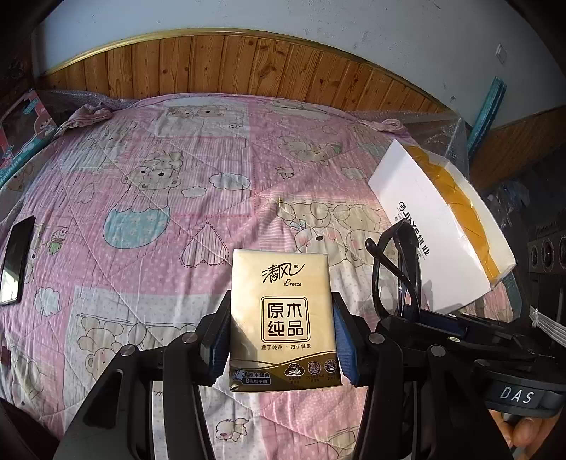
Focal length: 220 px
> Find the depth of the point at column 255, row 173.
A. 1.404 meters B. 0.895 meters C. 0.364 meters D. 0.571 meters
C. 0.364 meters
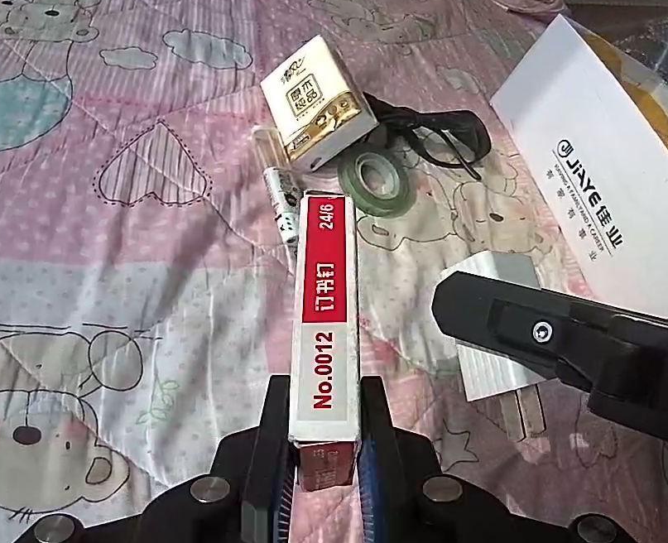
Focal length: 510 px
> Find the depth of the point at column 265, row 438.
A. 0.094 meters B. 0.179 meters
A. 0.094 meters
